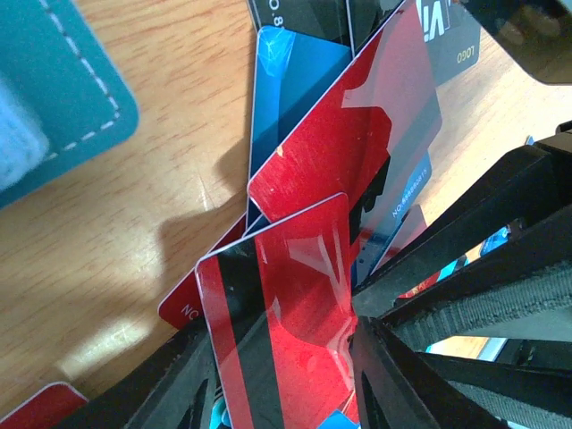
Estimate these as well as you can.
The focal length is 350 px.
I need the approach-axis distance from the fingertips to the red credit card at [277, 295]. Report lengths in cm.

0.7 cm.

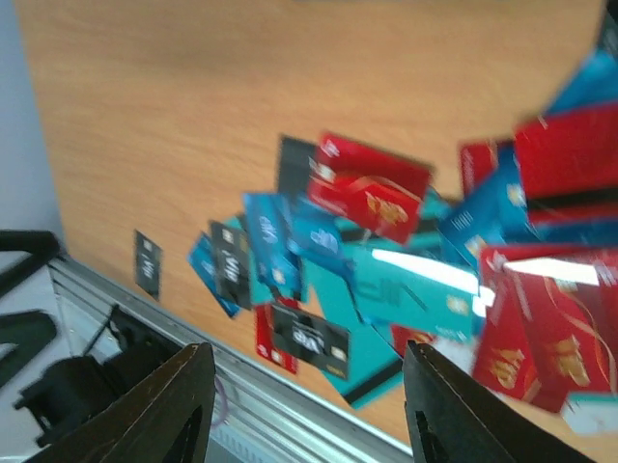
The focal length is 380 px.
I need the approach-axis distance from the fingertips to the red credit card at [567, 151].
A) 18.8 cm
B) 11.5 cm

B) 11.5 cm

